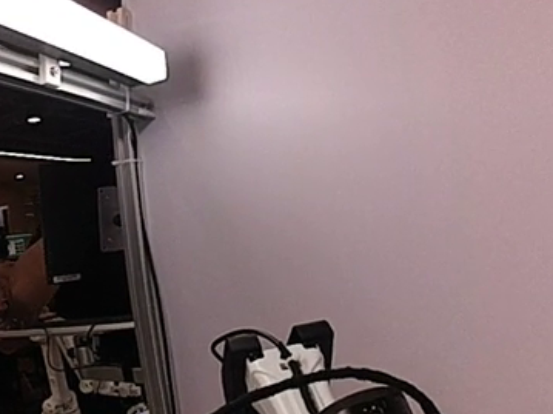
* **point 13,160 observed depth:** 465.2 cm
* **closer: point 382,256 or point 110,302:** Point 382,256
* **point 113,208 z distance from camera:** 89.7 cm
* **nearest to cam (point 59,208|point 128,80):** Point 128,80
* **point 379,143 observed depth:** 67.9 cm
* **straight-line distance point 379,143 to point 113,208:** 48.4 cm
